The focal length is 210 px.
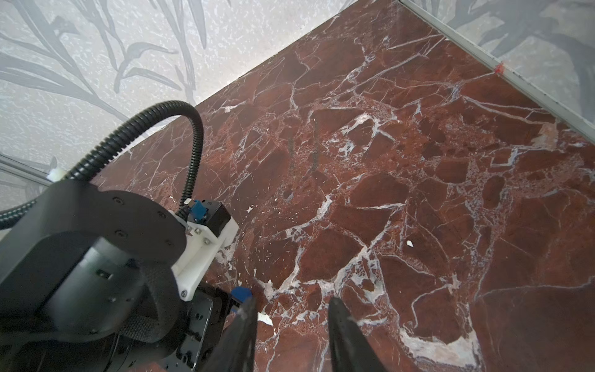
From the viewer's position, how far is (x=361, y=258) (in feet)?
0.849

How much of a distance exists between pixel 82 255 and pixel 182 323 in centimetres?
12.3

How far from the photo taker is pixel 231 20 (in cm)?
51.5

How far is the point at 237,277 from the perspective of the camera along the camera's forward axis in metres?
0.318

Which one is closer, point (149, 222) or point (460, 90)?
point (149, 222)

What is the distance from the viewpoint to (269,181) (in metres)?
0.374

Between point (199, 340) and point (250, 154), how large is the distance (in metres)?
0.309

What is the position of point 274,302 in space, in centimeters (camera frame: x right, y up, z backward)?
(-2.0, -14.3, -27.9)

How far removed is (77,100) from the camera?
58.0 cm

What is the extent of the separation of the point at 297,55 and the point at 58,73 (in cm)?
60.0

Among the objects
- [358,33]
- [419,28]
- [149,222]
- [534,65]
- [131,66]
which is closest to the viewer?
[149,222]

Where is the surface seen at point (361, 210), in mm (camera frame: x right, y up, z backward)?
(97, -29, -285)

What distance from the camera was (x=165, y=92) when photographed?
610 millimetres

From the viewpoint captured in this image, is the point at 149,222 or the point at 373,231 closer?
the point at 149,222

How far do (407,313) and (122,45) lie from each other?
29.63 inches

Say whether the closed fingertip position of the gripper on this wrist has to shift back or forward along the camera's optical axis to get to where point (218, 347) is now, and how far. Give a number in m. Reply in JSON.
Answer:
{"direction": "back", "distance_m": 0.027}

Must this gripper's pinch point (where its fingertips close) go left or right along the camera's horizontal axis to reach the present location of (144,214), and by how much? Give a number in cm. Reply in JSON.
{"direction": "left", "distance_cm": 9.4}

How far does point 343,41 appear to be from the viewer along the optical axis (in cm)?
45.9

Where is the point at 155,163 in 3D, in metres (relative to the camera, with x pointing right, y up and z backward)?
(-0.368, 0.062, -0.573)

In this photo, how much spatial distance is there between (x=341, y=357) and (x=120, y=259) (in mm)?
111

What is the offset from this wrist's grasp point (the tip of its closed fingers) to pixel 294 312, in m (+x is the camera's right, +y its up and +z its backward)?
(0.006, -0.097, -0.170)

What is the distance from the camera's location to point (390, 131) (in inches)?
12.48

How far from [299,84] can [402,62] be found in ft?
0.655

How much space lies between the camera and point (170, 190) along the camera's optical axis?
488 mm

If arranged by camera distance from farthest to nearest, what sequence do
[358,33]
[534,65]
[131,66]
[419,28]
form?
[131,66] → [358,33] → [419,28] → [534,65]

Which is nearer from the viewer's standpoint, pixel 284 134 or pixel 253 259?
pixel 253 259

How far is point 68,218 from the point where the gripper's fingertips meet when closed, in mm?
109
